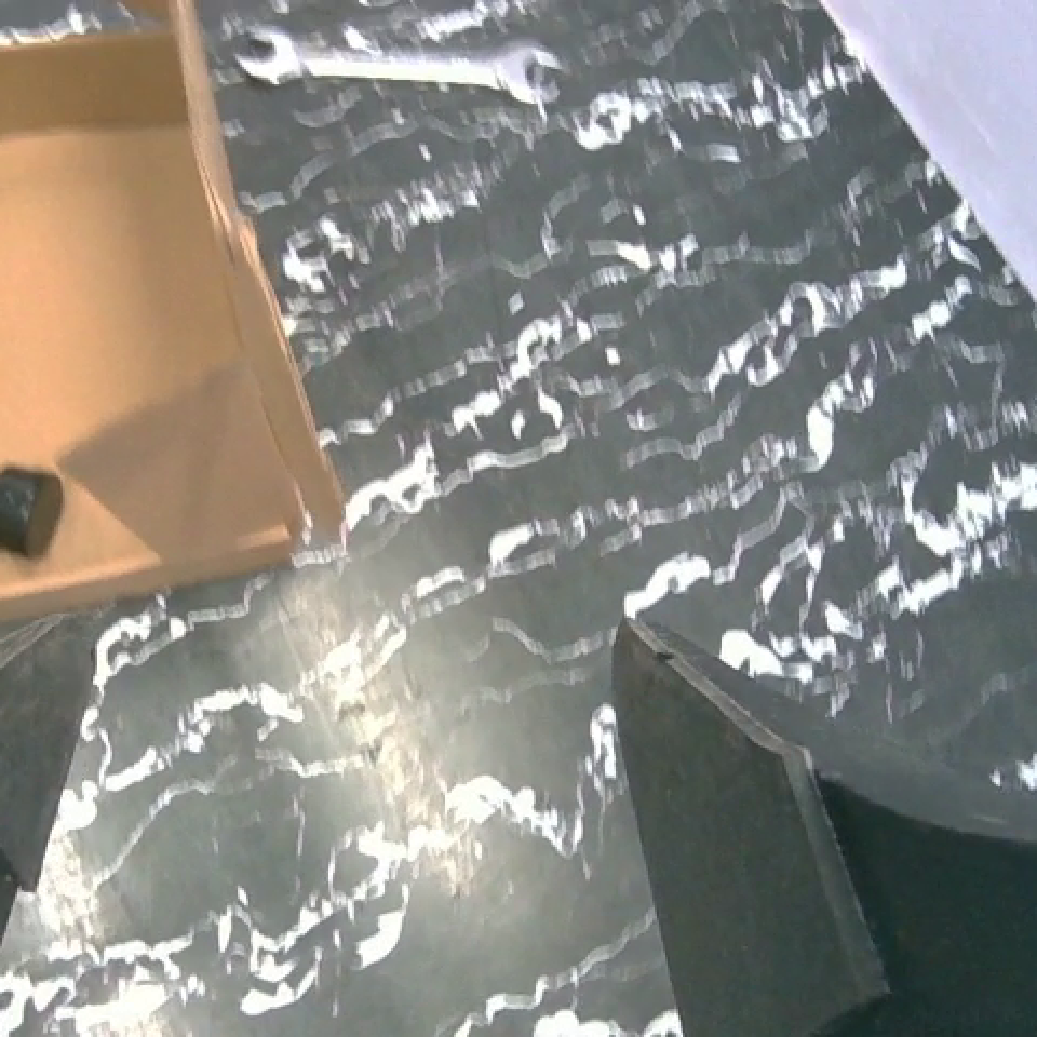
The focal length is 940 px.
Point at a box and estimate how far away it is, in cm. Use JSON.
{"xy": [52, 333], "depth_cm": 46.9}
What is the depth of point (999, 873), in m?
0.056
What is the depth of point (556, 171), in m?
0.532
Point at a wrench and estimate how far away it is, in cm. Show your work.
Pixel: (510, 65)
Endpoints: (238, 57), (542, 73)
Size in the image = √((542 − 238)² + (73 − 57)²) = 304 px
True size ≈ 17.5 cm
Distance from the camera = focal length × true size ÷ size in the image = 940 × 17.5 ÷ 304 = 54.1 cm
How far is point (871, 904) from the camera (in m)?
0.071
